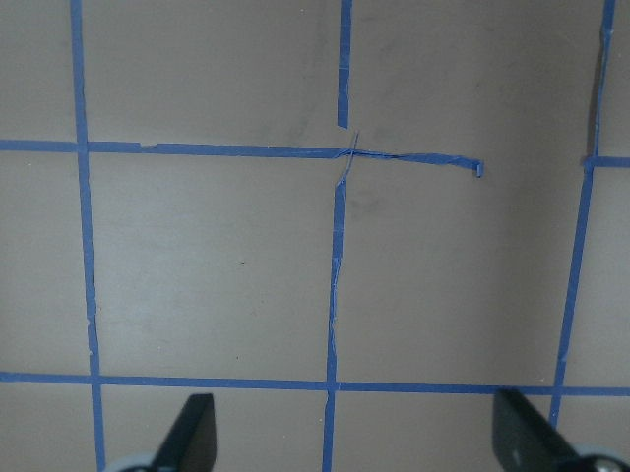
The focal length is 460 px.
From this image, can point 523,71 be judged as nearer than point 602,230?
Yes

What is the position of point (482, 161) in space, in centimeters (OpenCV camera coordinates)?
(15.8, -7.2, 43.4)

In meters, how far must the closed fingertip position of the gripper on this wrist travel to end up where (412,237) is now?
0.30

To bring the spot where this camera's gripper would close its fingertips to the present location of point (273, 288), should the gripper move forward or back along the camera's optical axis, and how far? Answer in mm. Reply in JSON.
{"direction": "forward", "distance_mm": 296}

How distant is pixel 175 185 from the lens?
437 mm

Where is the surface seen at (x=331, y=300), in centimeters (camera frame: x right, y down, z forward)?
(1.5, 6.3, 45.9)

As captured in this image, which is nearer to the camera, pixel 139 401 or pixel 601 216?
pixel 601 216

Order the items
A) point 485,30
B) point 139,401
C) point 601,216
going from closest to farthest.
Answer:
point 485,30, point 601,216, point 139,401

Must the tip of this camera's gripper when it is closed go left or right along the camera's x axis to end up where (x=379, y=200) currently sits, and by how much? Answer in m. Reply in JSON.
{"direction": "right", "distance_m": 0.049}

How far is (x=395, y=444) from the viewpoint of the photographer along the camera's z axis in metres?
0.49

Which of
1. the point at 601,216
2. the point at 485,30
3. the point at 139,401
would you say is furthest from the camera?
the point at 139,401

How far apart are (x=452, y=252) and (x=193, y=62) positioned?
0.995ft

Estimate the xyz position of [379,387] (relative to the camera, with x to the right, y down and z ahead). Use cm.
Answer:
(6.6, 15.7, 47.7)

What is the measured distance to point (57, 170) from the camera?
0.43 meters

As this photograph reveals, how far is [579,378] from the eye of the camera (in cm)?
47.7

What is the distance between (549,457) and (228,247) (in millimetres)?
370

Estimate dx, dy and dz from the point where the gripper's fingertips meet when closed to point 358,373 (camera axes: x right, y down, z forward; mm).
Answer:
(32, 83, 314)

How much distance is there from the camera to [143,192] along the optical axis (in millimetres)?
438

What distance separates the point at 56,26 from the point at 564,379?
23.72 inches

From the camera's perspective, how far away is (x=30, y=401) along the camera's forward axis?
0.48 metres

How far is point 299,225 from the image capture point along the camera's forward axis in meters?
0.45

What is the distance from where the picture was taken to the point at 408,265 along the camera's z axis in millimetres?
453

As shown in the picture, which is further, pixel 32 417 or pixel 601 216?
pixel 32 417

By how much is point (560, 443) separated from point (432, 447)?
424 millimetres

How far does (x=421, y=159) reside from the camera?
0.43 metres

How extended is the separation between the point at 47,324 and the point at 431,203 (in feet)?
1.32

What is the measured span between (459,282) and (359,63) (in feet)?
0.76
